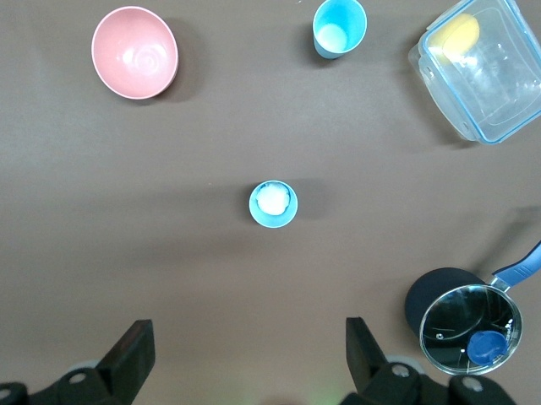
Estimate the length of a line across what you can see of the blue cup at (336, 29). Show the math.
Actual span ≈ 8.3 cm
Opposite edges: (313, 29), (366, 29)
Apparent span = 366 - 313 = 53 px
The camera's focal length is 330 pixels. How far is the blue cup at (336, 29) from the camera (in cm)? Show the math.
Distance = focal length * actual span / apparent span = 330 * 8.3 / 53 = 51.7 cm
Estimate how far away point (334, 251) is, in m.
0.62
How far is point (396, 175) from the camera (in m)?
0.58
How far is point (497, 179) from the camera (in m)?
0.58
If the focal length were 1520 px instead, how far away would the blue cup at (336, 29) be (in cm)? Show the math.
Distance = focal length * actual span / apparent span = 1520 * 8.3 / 53 = 238.0 cm
